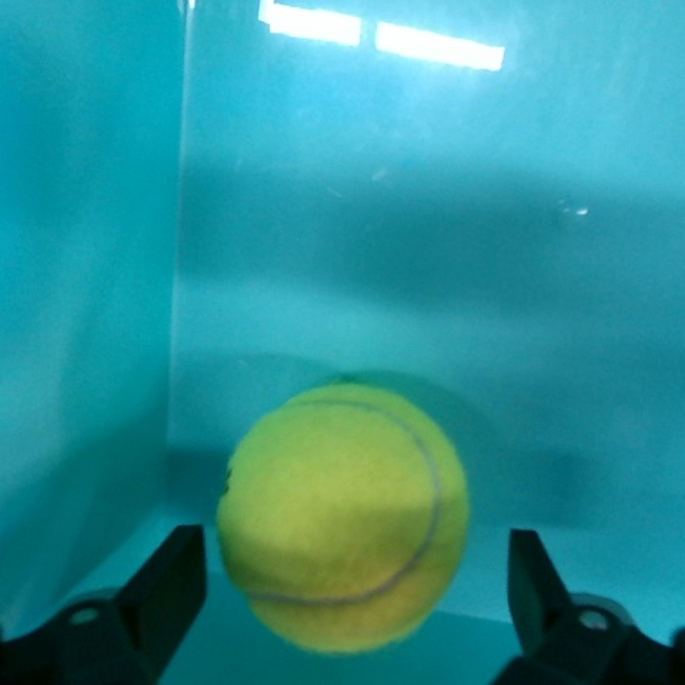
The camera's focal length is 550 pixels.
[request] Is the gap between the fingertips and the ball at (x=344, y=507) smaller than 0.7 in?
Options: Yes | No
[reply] No
